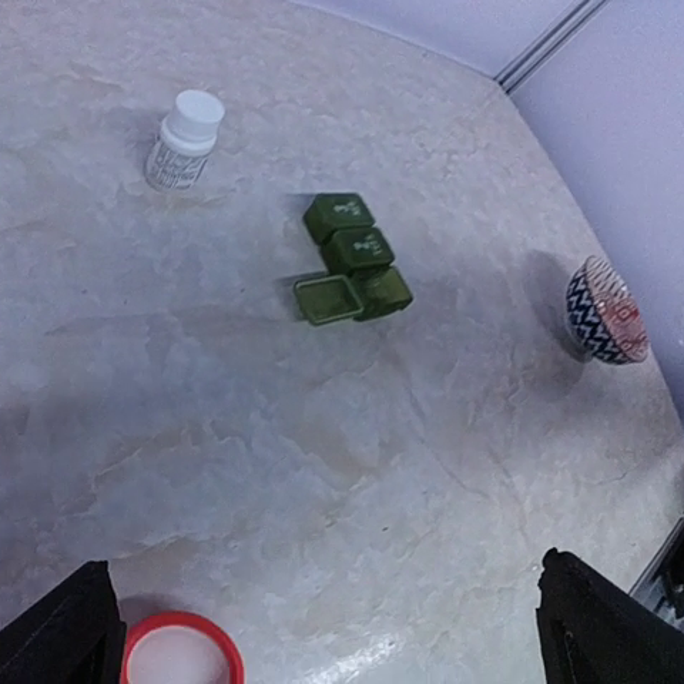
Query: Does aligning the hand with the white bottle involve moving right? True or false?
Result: false
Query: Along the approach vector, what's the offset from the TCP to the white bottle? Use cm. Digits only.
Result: 21.5
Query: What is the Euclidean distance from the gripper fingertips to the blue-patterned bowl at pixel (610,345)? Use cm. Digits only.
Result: 41.0
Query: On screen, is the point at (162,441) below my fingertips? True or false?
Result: false
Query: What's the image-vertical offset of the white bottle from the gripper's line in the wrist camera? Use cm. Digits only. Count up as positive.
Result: 7.0
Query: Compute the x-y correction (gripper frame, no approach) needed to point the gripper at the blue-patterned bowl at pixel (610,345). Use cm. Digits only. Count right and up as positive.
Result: 26.2, -9.4
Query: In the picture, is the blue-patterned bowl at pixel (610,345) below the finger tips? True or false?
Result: false
